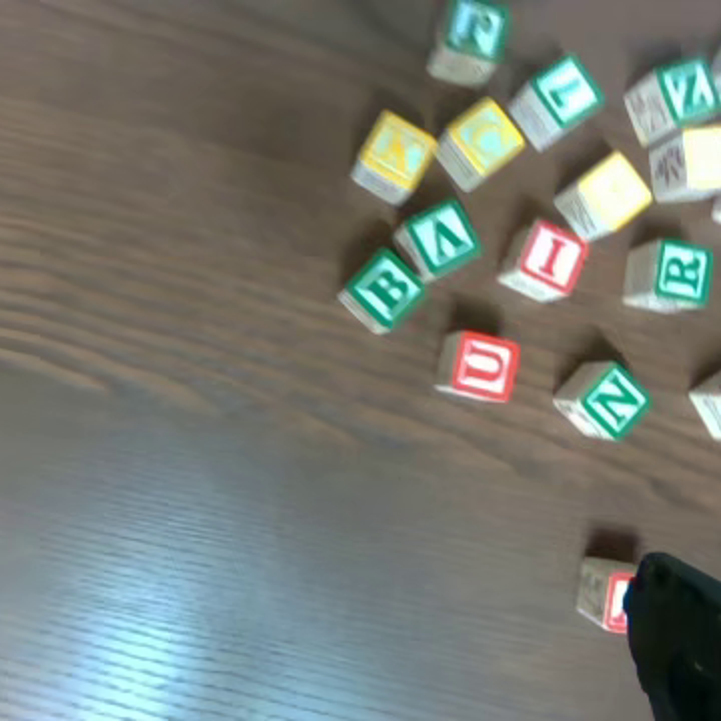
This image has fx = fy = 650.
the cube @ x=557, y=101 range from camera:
13 inches.
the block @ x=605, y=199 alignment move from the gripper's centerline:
6 inches right, then 0 inches up.
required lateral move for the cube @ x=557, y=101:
Right.
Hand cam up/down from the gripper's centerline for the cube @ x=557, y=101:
Up.
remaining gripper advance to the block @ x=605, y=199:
10 inches.
